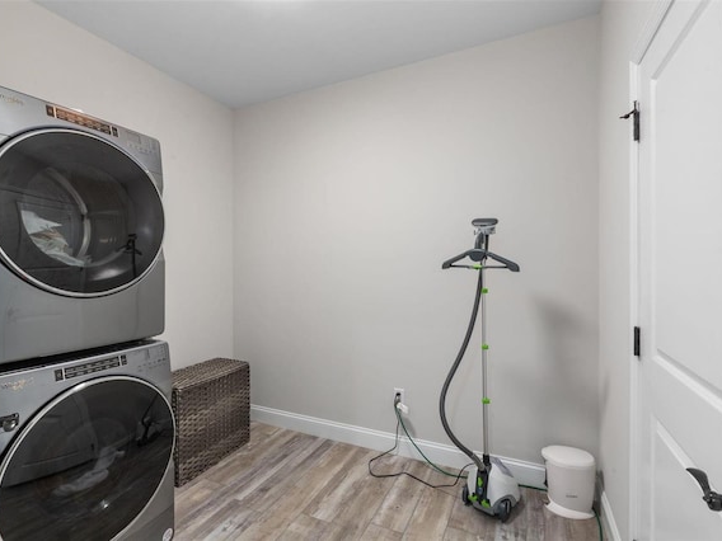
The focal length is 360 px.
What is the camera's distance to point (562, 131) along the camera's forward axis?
6.92ft

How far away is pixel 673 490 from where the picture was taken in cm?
104

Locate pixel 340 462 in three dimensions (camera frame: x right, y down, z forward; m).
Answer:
(-0.14, 1.28, 2.41)

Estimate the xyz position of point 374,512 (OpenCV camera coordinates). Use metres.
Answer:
(0.07, 1.28, 1.92)

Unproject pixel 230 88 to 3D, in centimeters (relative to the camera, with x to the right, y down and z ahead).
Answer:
(-100, -140, 276)

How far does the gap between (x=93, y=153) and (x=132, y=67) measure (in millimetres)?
1493

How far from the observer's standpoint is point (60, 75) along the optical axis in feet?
6.44

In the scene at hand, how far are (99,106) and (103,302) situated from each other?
154 cm

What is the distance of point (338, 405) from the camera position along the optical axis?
2.73m

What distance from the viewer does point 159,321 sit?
151 cm

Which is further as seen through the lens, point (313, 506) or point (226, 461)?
point (226, 461)

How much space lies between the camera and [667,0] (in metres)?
1.04

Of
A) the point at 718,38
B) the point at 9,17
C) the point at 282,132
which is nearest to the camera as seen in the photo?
the point at 718,38

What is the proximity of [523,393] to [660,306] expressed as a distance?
121 cm

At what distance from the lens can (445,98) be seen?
239 cm

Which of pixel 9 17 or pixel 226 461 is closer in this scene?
pixel 9 17

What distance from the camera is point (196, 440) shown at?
7.38 ft

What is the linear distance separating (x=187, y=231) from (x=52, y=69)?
3.83ft

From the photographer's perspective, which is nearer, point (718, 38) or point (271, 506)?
point (718, 38)

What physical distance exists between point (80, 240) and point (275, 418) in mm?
2169

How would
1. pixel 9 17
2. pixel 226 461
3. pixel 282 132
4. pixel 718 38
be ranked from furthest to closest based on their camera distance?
pixel 282 132, pixel 226 461, pixel 9 17, pixel 718 38

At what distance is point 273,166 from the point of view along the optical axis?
9.69ft

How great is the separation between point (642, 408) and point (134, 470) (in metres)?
1.88
